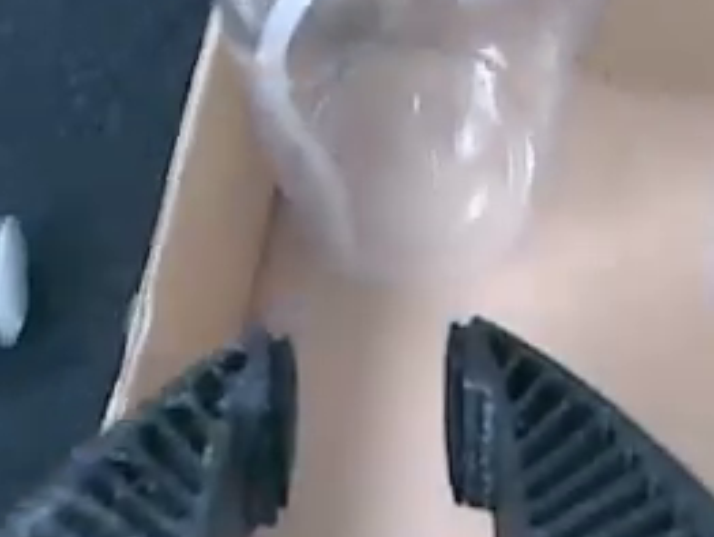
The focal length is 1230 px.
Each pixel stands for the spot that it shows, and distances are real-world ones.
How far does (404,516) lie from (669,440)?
41mm

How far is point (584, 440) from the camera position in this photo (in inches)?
4.40

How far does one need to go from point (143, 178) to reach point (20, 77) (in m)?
0.028

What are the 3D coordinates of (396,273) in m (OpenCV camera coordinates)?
(0.006, 0.001, 0.192)

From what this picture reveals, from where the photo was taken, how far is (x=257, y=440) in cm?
12.0

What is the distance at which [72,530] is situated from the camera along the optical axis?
0.334 ft

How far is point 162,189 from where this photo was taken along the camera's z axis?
0.659 feet

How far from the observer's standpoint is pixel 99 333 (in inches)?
7.70

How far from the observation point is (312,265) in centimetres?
19.4

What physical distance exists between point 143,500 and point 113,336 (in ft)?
0.304

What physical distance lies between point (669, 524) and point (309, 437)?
0.092 m

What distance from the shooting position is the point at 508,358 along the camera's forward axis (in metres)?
0.126

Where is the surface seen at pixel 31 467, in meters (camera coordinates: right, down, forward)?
(-0.049, 0.030, 0.191)

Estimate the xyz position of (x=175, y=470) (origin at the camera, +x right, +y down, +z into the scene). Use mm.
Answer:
(-16, 18, 111)

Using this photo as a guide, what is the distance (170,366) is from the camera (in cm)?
15.5

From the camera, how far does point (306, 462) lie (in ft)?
0.613
